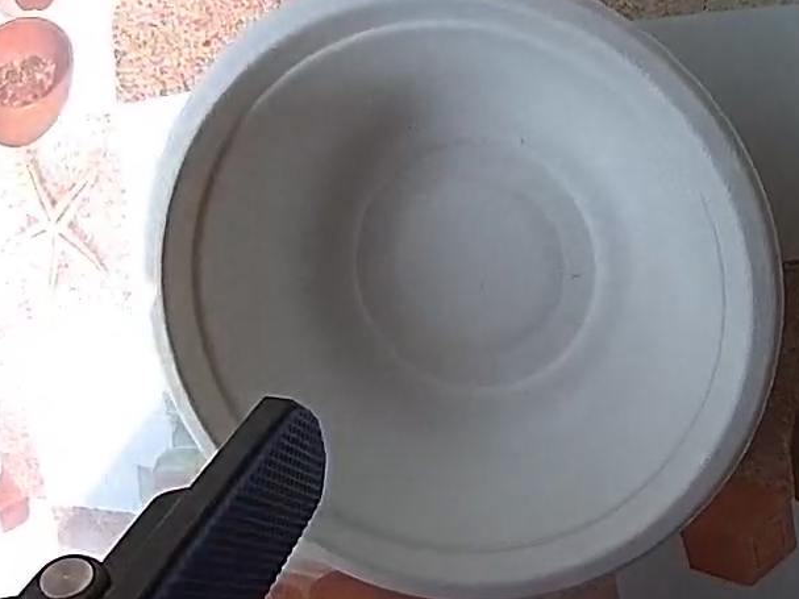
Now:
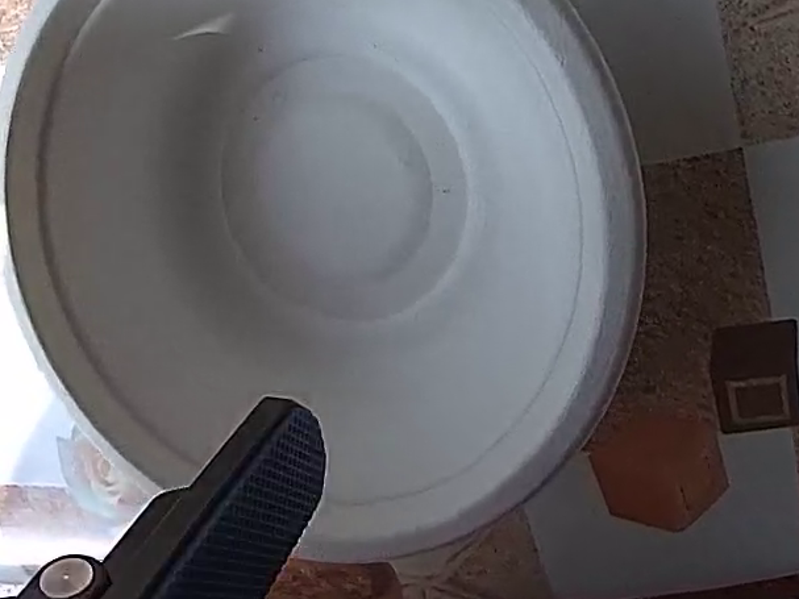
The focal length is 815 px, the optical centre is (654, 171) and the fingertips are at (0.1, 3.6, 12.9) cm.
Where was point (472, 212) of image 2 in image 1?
[599, 295]
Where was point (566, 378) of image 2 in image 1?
[699, 445]
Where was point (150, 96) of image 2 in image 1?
[305, 170]
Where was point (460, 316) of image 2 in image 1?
[581, 387]
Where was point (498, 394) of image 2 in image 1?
[623, 458]
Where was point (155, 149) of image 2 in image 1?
[300, 218]
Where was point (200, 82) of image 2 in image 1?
[351, 160]
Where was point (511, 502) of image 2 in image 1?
[632, 555]
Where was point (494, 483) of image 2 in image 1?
[620, 538]
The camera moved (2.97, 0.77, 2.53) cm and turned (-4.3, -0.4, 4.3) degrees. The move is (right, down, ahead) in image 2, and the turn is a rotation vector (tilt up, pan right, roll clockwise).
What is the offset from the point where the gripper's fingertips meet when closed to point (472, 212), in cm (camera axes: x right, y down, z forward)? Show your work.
Match in image 1: (599, 295)
Lens distortion: small
Without the rotation = (599, 295) rotated by (4.3, 0.4, -4.3) degrees = (612, 237)
Disparity in x = 612 - 472 = 140 px
Pixels from centre = 612 - 654 = -42 px
Depth = (focal length · move right - pixels from centre · move ahead) / disparity = (815 · 2.97 - (-42) · 2.53) / 140 = (2420.55 - (-106.26)) / 140 = 2526.81 / 140 = 18.0 cm
Right of the camera = (x - centre x) · depth / focal length = (472 - 654) · 18.0 / 815 = -4.0 cm
Down from the camera = (y - centre y) · depth / focal length = (212 - 171) · 18.0 / 815 = 0.9 cm
From the fingertips = (right, down, depth) - fingertips = (-4.0, 0.9, 18.0) - (0.1, 3.6, 12.9) = (-4.1, -2.7, 5.1) cm
If I closed now, would that point be between the fingertips? no
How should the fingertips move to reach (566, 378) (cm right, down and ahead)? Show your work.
Match in image 1: (699, 445)
Lens distortion: small
Without the rotation = (699, 445) rotated by (4.3, 0.4, -4.3) degrees = (721, 374)
Disparity in x = 721 - 566 = 155 px
Pixels from centre = 721 - 654 = 67 px
Depth = (focal length · move right - pixels from centre · move ahead) / disparity = (815 · 2.97 - 67 · 2.53) / 155 = (2420.55 - 169.51) / 155 = 2251.04 / 155 = 14.5 cm
Right of the camera = (x - centre x) · depth / focal length = (566 - 654) · 14.5 / 815 = -1.6 cm
Down from the camera = (y - centre y) · depth / focal length = (378 - 171) · 14.5 / 815 = 3.7 cm
From the fingertips = (right, down, depth) - fingertips = (-1.6, 3.7, 14.5) - (0.1, 3.6, 12.9) = (-1.7, 0.1, 1.6) cm
If I closed now, would that point be between the fingertips? maybe
